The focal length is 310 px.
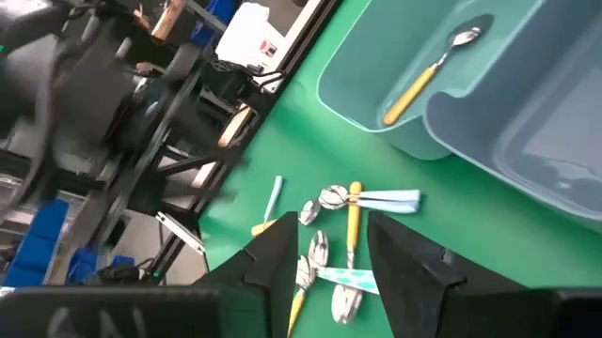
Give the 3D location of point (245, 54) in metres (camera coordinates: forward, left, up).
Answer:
(2.190, 0.424, 0.849)

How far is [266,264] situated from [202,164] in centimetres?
73.2

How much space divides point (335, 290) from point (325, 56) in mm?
480

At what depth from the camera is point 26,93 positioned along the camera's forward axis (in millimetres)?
212

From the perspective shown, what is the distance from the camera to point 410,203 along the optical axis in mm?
365

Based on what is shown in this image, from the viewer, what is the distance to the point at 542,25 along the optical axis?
276mm

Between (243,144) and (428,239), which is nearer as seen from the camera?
(428,239)

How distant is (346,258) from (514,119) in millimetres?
254

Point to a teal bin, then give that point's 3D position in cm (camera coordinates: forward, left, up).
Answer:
[377, 103], at (45.7, -11.1, 10.3)

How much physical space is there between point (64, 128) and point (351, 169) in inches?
14.01

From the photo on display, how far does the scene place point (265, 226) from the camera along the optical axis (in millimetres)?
570

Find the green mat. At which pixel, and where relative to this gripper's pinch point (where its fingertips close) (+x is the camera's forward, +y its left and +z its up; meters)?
[527,234], offset (0.167, -0.194, -0.038)

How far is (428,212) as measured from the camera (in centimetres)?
35.3

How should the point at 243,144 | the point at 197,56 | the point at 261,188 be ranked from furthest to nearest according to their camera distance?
the point at 243,144
the point at 261,188
the point at 197,56

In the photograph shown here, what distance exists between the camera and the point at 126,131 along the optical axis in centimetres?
22.3

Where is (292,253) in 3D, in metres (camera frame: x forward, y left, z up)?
(0.085, 0.003, -0.023)

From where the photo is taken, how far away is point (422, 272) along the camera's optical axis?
0.218ft

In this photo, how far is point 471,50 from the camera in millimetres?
392

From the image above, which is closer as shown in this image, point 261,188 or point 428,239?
point 428,239
